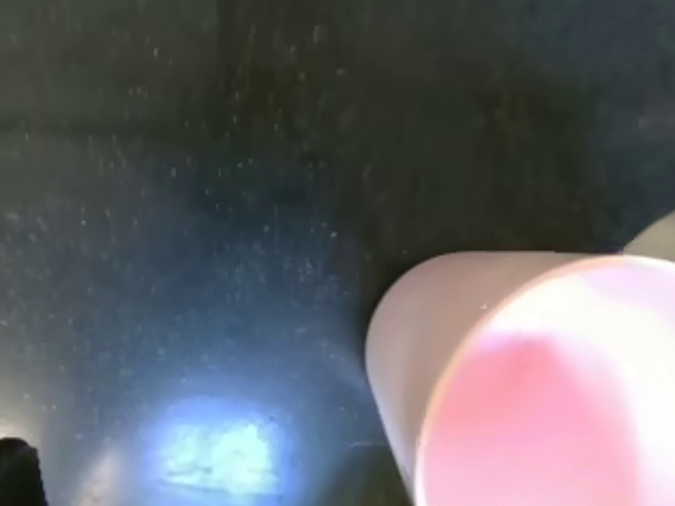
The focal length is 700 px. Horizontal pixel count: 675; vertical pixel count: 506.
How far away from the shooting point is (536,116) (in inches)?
8.40

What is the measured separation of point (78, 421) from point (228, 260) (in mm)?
60

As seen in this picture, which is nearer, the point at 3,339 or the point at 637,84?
the point at 3,339

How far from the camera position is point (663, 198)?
229 mm

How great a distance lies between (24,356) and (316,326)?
0.079m

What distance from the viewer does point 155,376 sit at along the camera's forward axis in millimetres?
191

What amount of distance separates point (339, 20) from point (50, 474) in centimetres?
14.8

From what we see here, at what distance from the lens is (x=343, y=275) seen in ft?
0.661

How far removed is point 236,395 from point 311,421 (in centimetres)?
2.4

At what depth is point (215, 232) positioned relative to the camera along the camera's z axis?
19.1cm

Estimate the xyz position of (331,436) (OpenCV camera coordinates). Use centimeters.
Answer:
(-0.2, 5.5, 20.6)

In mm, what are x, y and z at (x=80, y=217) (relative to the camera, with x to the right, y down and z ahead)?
(-67, -9, 182)

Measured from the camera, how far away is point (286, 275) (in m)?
0.197

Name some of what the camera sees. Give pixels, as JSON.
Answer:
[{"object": "pink cup", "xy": [586, 432]}]

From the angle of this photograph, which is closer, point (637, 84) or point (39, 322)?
point (39, 322)

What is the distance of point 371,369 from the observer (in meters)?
0.185

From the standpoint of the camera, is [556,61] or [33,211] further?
[556,61]

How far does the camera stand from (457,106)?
206 mm
